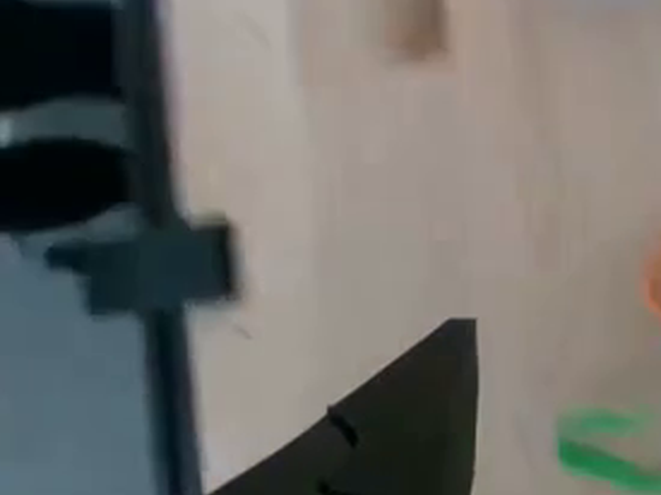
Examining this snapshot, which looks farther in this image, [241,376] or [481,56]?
[241,376]

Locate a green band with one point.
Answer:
[628, 452]

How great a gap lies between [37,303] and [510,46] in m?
1.283

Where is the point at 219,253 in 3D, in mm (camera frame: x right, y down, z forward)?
(-29, 1, 225)

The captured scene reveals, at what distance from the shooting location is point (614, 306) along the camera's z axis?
0.173m

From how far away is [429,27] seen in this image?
200 mm

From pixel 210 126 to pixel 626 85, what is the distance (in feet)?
0.389

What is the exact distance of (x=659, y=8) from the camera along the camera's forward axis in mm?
167

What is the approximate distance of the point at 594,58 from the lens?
17.7 cm

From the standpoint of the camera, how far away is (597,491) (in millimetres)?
174

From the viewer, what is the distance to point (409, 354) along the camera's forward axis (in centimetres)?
9.2

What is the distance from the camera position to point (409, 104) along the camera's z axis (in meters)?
0.202

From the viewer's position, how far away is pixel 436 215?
19.7 cm

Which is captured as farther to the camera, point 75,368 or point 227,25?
point 75,368

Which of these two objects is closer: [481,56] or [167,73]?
[481,56]

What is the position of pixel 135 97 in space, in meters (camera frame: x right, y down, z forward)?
(-0.055, -0.044, 0.244)

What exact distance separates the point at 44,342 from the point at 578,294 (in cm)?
129.3

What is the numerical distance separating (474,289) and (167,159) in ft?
0.333
